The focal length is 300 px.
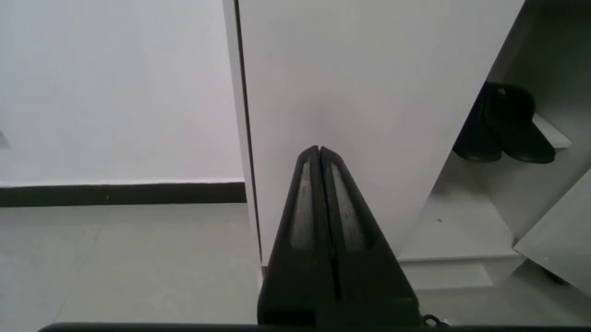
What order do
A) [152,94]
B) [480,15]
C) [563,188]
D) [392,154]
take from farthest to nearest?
[152,94]
[563,188]
[392,154]
[480,15]

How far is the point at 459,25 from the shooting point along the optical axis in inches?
9.50

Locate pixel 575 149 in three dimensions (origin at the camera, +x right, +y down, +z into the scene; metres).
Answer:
(0.400, -0.029, 0.427)

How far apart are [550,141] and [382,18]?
0.37 m

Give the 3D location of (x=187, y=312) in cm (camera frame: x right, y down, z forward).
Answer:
(-20.3, 26.9, 56.5)

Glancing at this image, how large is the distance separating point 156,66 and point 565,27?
2.103ft

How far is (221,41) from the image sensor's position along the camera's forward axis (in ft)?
1.60

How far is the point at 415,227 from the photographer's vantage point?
0.55 metres

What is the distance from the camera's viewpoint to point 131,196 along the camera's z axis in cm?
70.5

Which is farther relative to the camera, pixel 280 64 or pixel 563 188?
pixel 563 188

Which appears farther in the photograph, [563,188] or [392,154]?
[563,188]

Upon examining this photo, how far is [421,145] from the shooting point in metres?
0.33

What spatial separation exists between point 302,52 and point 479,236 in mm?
497

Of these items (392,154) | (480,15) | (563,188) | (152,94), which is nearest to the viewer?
(480,15)

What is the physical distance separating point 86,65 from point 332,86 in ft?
1.53

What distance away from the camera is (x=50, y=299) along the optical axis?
57.6cm

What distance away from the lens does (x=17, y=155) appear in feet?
2.05

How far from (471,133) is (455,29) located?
0.21m

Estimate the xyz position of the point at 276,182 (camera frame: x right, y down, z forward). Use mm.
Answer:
(-21, 14, 342)

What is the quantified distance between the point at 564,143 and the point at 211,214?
0.67 metres

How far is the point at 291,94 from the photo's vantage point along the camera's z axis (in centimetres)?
26.8

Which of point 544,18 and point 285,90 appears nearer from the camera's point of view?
point 285,90

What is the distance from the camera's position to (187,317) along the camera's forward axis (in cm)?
55.6
